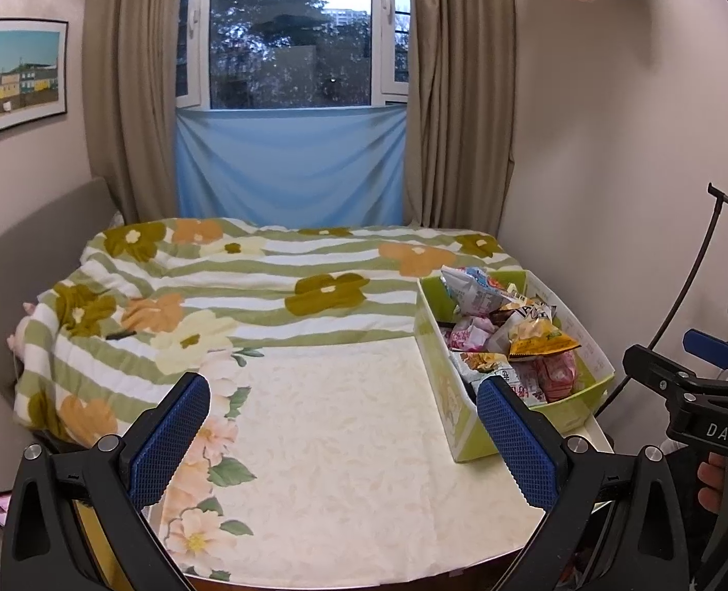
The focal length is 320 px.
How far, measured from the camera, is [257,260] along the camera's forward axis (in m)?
1.177

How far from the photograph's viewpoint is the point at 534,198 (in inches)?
51.18

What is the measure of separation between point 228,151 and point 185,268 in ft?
2.458

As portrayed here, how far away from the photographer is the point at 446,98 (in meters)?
1.279

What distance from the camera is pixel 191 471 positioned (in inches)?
13.85

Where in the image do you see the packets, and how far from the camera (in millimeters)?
(515, 335), 430 millimeters

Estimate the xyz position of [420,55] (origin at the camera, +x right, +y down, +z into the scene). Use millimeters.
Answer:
(280, -1095, 1137)

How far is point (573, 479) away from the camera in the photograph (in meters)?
0.056

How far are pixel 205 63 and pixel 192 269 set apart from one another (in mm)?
1120

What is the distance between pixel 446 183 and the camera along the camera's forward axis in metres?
1.580

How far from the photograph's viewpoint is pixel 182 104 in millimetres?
1255

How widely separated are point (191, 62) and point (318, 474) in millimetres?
1835

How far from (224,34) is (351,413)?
5.896 feet

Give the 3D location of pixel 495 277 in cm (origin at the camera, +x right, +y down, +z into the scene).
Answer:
(26.5, -3.6, 60.4)

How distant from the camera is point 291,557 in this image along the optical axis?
275 mm

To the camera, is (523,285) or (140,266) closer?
(523,285)

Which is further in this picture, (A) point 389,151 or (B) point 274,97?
(A) point 389,151

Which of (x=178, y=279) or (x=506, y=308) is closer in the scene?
(x=506, y=308)

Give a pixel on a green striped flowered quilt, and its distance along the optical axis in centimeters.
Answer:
(242, 291), 105.1 centimeters
